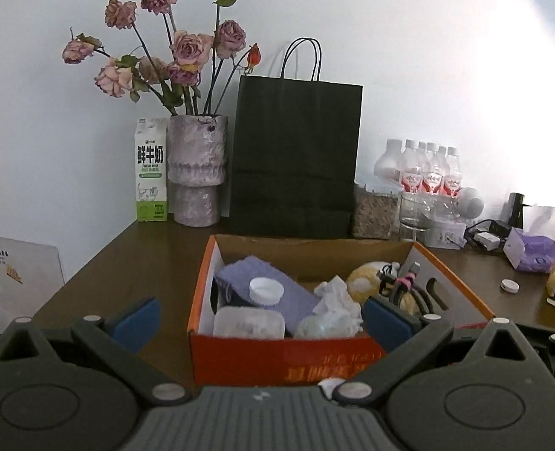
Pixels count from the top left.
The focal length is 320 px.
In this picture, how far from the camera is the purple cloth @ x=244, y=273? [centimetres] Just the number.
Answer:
41.0
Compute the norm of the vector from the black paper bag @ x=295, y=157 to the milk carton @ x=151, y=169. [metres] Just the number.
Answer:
0.312
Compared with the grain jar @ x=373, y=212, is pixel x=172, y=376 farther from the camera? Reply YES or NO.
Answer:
NO
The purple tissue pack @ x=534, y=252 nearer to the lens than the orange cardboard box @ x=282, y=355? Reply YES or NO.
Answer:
NO
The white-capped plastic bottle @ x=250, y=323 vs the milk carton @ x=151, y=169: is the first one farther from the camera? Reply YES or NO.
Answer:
NO
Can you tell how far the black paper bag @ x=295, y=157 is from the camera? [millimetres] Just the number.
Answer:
632
